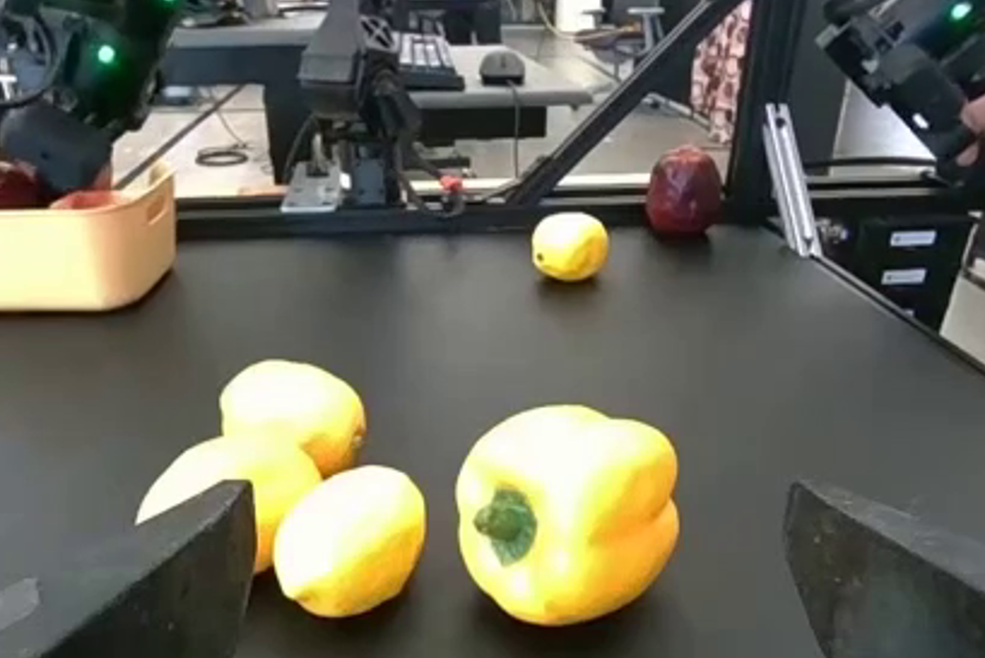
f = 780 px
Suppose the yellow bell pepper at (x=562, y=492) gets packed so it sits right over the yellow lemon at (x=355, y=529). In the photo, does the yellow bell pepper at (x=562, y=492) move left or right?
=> left
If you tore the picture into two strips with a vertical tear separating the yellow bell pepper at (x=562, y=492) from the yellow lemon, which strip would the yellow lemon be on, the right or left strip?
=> left
